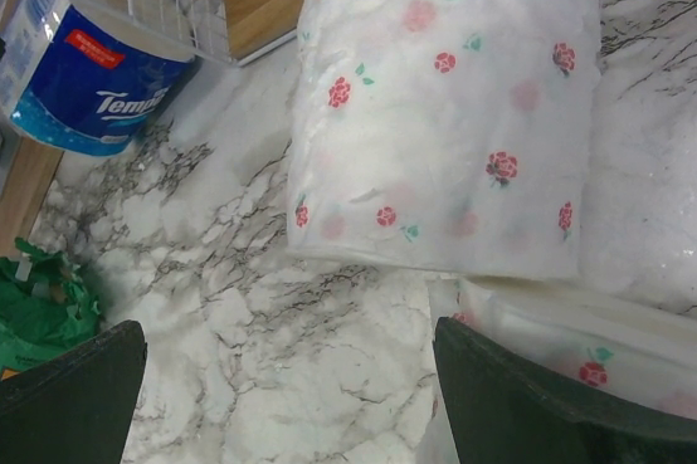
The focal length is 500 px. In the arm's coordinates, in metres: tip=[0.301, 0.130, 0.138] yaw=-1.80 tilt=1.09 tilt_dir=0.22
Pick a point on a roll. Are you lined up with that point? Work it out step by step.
Roll: pixel (82, 77)
Spot straight below the gripper: (457, 314)
Gap right in the picture ≈ -0.205 m
Gap up in the picture ≈ 0.149 m
Picture right, in the arm's axes = (cos(yaw), sin(yaw)) = (cos(-1.80), sin(-1.80)) = (-0.227, -0.974)
Picture up, in the arm's axes = (-sin(yaw), cos(yaw)) = (0.974, -0.227)
Move = gap right × picture right + gap up × picture up = -0.205 × (-0.227, -0.974) + 0.149 × (0.974, -0.227) = (0.192, 0.166) m
Goal = tip + move = (0.301, 0.130) + (0.192, 0.166) = (0.493, 0.296) m
Length of the move = √(0.192² + 0.166²) = 0.254 m
Lined up (within 0.02 m)? 0.254 ≥ 0.02, so no
